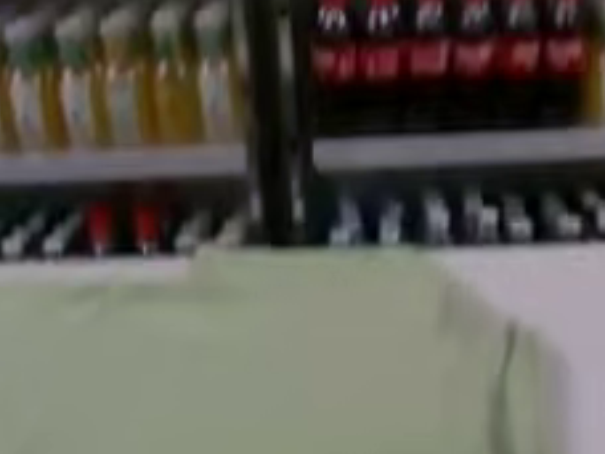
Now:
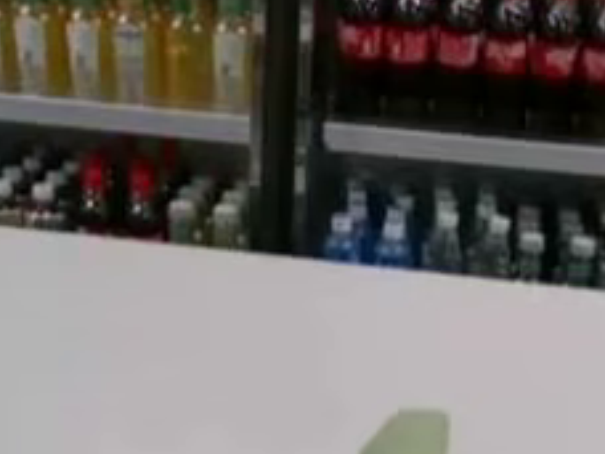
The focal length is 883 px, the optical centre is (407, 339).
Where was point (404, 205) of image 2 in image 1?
[396, 211]
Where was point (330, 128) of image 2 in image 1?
[318, 148]
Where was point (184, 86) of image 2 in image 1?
[175, 127]
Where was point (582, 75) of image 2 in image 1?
[548, 66]
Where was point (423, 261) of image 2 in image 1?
hidden
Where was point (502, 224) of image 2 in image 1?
[491, 216]
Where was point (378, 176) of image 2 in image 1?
[368, 188]
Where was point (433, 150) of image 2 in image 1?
[418, 156]
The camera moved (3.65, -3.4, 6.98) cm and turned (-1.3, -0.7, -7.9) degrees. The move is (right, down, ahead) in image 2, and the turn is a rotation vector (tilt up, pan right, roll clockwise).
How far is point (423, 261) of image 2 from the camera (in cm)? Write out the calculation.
In image 1: hidden, so can't triangulate
Estimated depth ≈ 139.8 cm
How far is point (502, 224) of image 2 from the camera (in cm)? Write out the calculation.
In image 1: (491, 216)
Lens distortion: small
With the camera's turn undone = (491, 216) rotated by (1.3, 0.7, 7.9) degrees = (520, 209)
Disparity in x = 520 - 502 = 18 px
Pixels from centre = 520 - 407 = 113 px
Depth = (focal length · move right - pixels from centre · move ahead) / disparity = (883 · 3.65 - 113 · 6.98) / 18 = (3222.95 - 788.74) / 18 = 2434.21 / 18 = 135.2 cm
